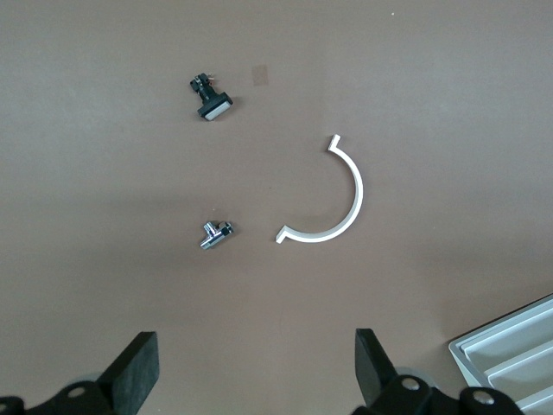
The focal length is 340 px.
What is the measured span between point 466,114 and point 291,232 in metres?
0.33

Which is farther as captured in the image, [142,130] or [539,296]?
[539,296]

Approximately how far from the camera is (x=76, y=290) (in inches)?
23.26

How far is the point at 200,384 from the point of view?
2.049ft

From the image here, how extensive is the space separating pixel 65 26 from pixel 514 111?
0.70m

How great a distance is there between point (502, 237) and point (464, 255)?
0.07m

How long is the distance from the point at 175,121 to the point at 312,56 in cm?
23.5

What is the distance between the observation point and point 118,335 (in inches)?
23.85

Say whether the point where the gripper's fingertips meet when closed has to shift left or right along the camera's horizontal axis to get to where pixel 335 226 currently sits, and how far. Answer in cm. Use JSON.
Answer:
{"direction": "right", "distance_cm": 10.4}

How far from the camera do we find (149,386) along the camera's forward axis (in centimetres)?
13.8

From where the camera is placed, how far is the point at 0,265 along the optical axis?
23.02 inches

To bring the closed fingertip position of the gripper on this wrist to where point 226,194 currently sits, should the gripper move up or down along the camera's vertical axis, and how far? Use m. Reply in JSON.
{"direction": "up", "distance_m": 0.089}

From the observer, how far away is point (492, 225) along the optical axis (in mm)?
553

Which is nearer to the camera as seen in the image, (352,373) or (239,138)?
(239,138)

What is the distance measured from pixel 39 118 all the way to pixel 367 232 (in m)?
0.56

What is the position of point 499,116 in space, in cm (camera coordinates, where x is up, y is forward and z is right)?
(14.8, 51.8, 34.4)

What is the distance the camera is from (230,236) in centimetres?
56.6

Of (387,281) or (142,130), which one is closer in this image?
(142,130)

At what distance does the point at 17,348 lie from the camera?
0.61 m

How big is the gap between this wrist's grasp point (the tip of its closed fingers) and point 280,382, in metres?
0.52

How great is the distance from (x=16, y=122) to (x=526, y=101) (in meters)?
0.81

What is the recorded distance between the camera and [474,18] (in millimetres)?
492

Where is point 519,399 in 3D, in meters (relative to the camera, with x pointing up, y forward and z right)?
(-0.274, 0.487, 0.352)

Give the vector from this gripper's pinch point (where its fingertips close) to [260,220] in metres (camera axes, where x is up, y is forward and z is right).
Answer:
(0.046, 0.395, -0.021)

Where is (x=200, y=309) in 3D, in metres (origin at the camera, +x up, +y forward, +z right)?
(-0.174, 0.594, -0.141)
